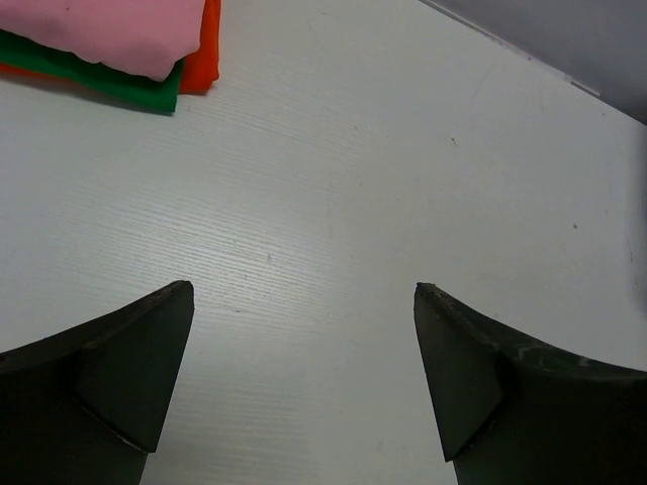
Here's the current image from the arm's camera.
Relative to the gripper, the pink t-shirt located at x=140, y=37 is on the left.
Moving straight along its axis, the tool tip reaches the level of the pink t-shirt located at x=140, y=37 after 8.0 in.
